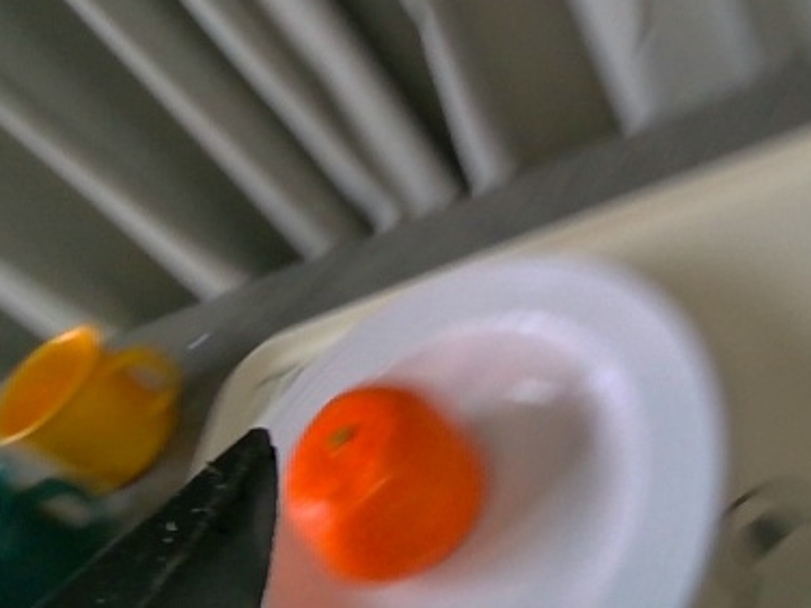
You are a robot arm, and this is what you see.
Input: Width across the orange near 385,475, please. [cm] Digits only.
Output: 7.0
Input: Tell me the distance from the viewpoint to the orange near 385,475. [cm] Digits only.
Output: 29.6
